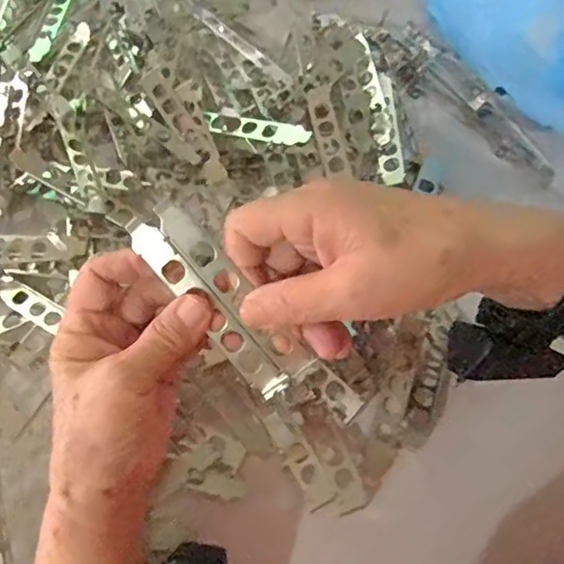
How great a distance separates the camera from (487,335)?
1.140ft

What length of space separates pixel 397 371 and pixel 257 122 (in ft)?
0.71

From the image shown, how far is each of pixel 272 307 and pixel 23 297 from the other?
0.720 ft

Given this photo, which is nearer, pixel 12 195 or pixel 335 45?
pixel 12 195

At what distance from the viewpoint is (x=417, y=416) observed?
394 millimetres

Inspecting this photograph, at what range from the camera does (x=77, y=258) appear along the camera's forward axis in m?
0.41

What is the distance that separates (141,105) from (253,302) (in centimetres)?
24.6

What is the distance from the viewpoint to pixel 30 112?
1.541ft

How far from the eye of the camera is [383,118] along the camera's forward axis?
0.48m

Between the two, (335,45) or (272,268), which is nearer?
(272,268)

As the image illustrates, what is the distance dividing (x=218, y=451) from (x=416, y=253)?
0.19 metres

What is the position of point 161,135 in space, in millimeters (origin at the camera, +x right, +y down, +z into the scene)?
(-99, -118, 461)

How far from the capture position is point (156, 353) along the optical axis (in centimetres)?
28.9

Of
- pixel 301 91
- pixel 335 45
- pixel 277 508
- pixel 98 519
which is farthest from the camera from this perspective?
pixel 335 45

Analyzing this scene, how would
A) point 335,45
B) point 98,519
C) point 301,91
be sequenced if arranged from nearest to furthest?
1. point 98,519
2. point 301,91
3. point 335,45

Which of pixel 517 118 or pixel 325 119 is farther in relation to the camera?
pixel 517 118

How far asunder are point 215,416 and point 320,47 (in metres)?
0.35

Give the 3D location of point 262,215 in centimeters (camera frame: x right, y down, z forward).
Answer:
(-1.0, -3.3, 28.8)

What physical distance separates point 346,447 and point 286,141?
22.4 cm

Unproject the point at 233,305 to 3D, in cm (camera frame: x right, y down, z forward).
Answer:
(-2.7, 1.3, 30.9)

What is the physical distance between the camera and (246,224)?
0.953ft

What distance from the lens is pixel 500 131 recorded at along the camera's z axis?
1.683ft

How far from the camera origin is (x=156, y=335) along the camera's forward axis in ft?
0.96
